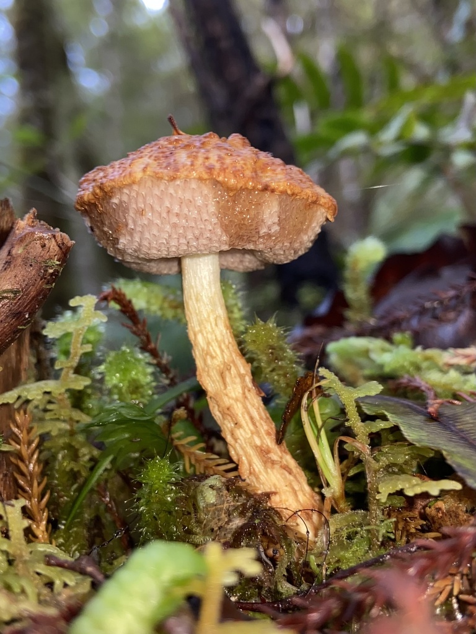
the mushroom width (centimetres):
3.9
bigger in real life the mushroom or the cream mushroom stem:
mushroom
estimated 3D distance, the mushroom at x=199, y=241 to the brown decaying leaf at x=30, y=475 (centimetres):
5.3
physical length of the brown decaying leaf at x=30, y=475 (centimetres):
2.4
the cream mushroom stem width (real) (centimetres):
1.0
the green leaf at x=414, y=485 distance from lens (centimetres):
9.9
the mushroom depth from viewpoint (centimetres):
11.5
